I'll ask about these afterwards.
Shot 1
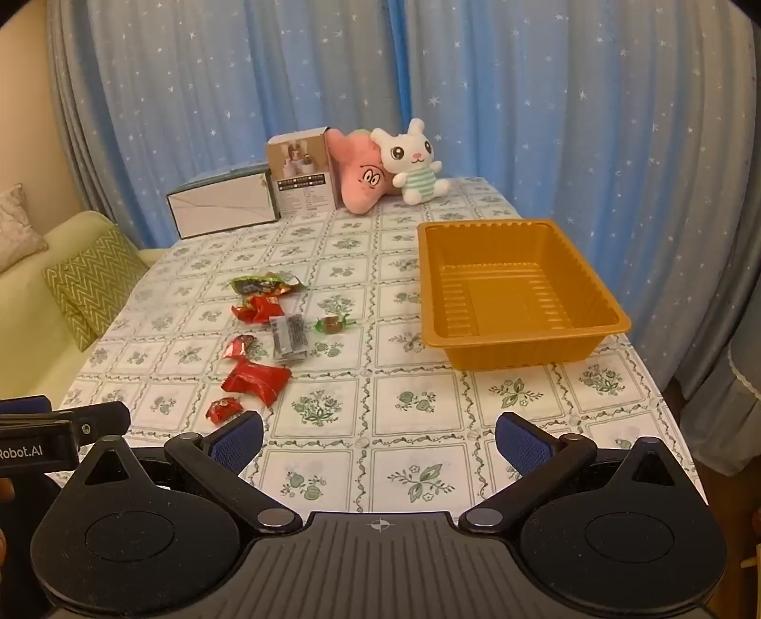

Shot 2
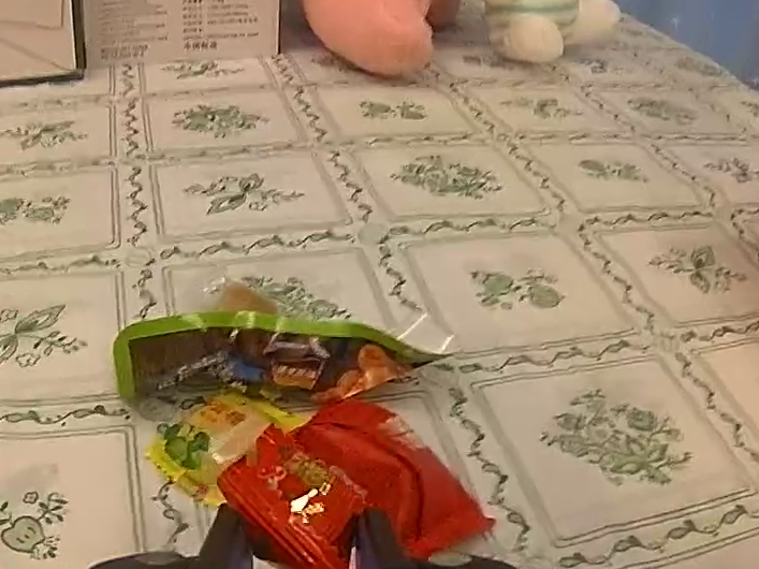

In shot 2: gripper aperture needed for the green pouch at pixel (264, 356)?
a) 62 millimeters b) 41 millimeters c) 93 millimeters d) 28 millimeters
d
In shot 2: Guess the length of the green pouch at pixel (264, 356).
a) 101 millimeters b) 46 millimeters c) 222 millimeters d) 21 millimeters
a
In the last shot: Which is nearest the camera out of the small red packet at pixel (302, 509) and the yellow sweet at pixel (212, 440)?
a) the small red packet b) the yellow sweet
a
